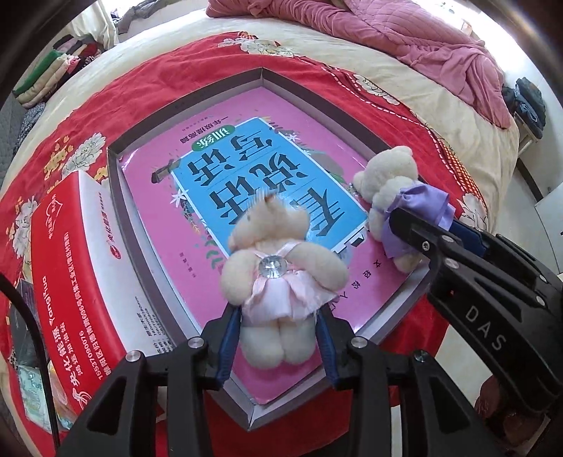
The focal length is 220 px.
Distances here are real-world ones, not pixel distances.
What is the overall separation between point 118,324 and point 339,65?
45.5 centimetres

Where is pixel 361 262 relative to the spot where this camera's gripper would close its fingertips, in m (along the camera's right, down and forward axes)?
(0.063, -0.023, 0.028)

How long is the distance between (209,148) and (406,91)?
34.0 cm

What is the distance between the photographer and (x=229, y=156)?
19.1 centimetres

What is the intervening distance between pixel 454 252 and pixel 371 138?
0.480ft

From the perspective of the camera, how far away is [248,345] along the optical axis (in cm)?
10.1

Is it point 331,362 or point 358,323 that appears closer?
point 331,362

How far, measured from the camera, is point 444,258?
7.2 cm

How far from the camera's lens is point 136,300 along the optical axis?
103 millimetres

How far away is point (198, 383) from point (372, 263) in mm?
144

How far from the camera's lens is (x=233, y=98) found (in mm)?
224

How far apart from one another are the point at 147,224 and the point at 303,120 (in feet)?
0.633

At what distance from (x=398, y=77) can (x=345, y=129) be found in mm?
276

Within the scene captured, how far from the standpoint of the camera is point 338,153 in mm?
195

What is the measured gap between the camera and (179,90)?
0.249 m

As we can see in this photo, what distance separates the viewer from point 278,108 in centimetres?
21.7

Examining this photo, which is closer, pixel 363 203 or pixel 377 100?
pixel 363 203

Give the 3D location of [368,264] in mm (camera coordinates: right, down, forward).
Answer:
(69, 14, 158)

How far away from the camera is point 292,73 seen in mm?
244

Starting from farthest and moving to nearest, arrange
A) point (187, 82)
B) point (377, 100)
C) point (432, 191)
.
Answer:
1. point (187, 82)
2. point (377, 100)
3. point (432, 191)

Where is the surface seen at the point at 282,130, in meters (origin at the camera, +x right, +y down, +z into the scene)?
(0.003, -0.122, 0.204)

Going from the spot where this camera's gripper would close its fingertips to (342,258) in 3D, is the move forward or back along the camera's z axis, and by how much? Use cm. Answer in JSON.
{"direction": "forward", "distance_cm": 2.9}

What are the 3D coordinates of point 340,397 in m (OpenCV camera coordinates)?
(0.044, 0.109, 0.124)

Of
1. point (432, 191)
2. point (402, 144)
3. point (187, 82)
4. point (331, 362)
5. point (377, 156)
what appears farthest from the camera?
point (187, 82)

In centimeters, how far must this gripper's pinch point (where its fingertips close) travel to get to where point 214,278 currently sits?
5.5

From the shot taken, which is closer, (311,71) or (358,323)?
(358,323)

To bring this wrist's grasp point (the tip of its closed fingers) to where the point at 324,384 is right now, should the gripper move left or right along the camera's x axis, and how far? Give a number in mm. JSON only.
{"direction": "right", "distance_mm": 27}
